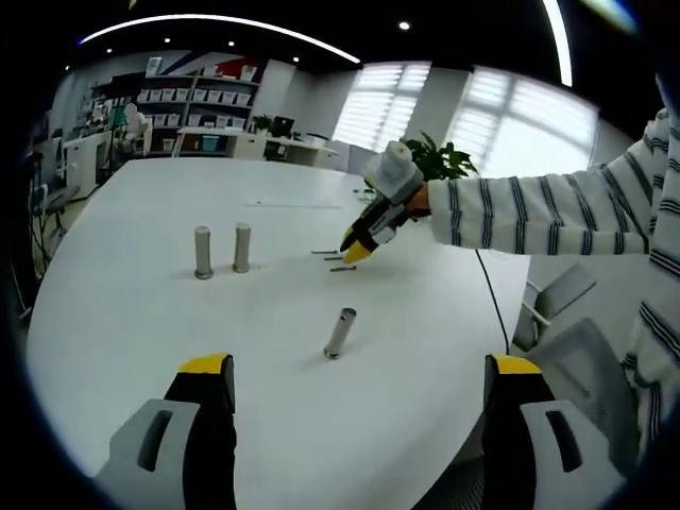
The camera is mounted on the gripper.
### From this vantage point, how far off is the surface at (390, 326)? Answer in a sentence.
From the viewpoint of this photo, the surface at (390, 326) is 28.8 cm away.

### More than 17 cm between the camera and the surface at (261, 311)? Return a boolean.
True

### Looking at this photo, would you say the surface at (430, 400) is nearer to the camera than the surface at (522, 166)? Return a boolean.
True

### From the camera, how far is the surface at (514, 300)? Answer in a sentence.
The camera is separated from the surface at (514, 300) by 53.4 cm.

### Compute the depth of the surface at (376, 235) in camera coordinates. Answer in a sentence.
From the viewpoint of this photo, the surface at (376, 235) is 34.2 cm away.

